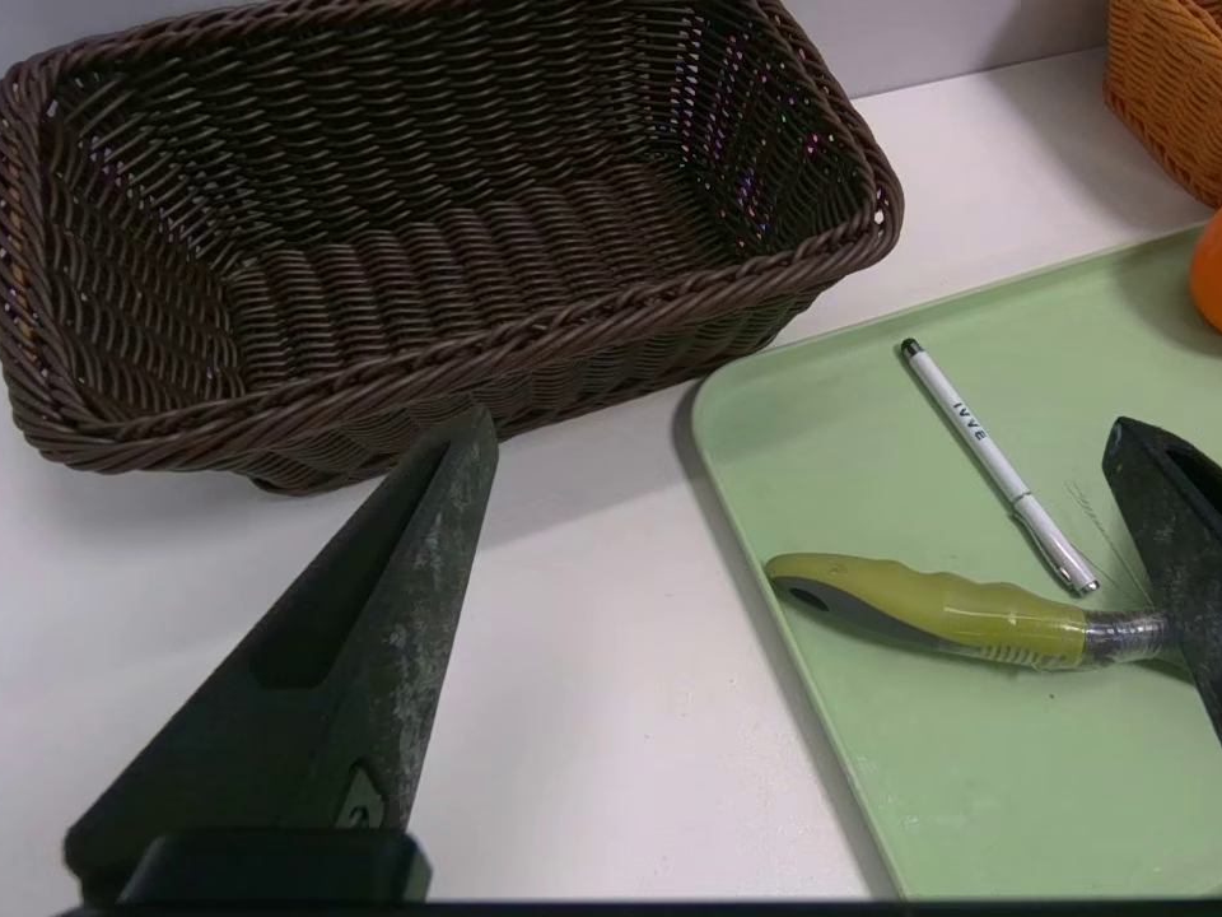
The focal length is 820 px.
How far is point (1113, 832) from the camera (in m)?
0.286
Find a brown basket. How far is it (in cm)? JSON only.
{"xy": [371, 214], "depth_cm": 39.5}
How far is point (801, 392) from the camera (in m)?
0.375
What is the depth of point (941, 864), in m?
0.278
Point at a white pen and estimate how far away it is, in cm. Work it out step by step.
Location: (1060, 555)
Edge pixels: (901, 344), (1089, 593)
Size in pixels = √((1089 − 901)² + (593 − 344)²) = 312 px
Physical size ≈ 13.7 cm
Depth = focal length × physical size ÷ size in pixels = 820 × 13.7 ÷ 312 = 36.0 cm
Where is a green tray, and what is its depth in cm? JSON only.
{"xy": [1044, 781], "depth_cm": 29.4}
